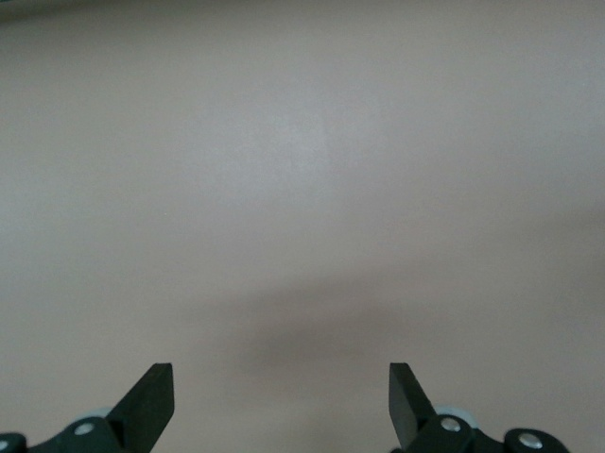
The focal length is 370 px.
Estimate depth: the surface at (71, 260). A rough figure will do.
57 centimetres
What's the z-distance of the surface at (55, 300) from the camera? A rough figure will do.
58 centimetres
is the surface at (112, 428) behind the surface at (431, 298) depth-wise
No
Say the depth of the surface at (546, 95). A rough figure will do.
54 centimetres
